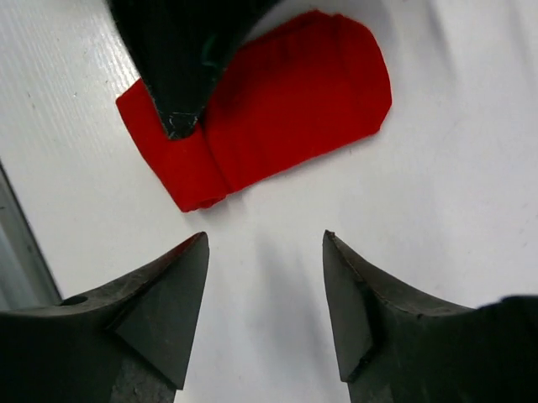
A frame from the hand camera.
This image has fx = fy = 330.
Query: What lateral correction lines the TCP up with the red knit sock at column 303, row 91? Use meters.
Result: right by 0.022 meters
